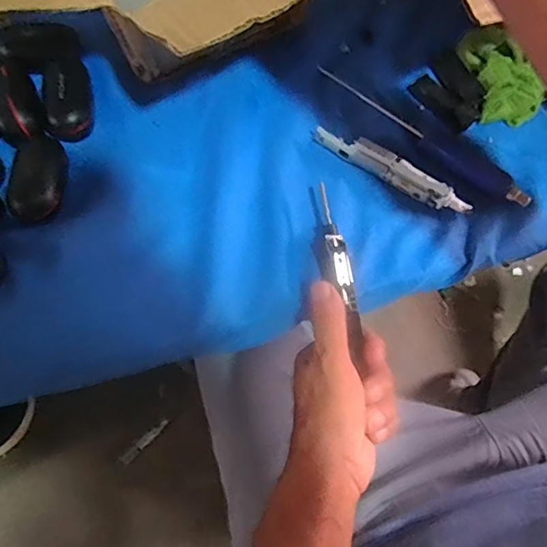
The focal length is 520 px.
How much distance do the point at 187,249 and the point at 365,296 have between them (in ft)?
0.44

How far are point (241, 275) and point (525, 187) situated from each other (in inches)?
8.79

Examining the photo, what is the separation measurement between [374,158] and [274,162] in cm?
7.6

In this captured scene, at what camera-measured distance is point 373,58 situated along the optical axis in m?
0.44

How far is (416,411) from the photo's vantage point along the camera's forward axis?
463 millimetres

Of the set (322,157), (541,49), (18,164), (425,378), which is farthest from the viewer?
(425,378)

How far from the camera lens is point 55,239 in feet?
1.26

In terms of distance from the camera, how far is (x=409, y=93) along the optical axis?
1.403ft

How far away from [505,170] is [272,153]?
18.1cm

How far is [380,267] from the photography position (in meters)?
0.38

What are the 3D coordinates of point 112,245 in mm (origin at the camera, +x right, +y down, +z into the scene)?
(-119, -20, 385)

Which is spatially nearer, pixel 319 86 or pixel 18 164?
pixel 18 164

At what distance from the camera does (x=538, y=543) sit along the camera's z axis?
1.046ft

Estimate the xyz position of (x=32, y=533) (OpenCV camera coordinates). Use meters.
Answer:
(-0.416, 0.449, 0.899)

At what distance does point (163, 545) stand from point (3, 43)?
80.3 centimetres

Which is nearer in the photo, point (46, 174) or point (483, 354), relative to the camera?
point (46, 174)

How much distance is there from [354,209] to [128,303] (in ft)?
0.60

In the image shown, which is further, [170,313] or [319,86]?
[319,86]

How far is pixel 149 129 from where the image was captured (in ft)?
1.37

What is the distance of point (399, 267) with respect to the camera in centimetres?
38.1

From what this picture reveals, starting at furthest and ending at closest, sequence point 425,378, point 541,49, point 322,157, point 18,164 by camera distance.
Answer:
point 425,378, point 322,157, point 18,164, point 541,49

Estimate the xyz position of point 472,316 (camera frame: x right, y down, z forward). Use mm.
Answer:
(393, 84, 1025)

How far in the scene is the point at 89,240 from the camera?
385mm
